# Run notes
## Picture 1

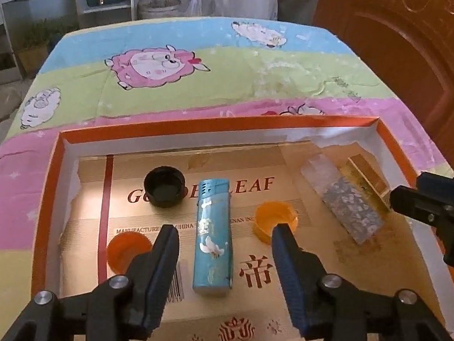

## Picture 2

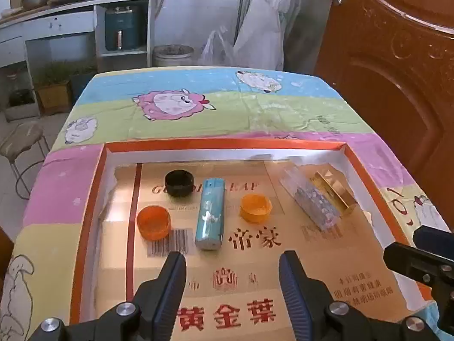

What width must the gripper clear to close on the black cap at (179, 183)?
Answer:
3.0 centimeters
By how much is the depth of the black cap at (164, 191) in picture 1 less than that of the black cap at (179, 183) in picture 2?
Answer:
8.5 centimeters
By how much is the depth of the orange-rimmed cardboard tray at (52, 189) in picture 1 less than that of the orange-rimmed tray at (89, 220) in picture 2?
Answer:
4.7 centimeters
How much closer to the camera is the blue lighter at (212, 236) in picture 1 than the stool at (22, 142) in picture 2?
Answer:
68.9 centimeters
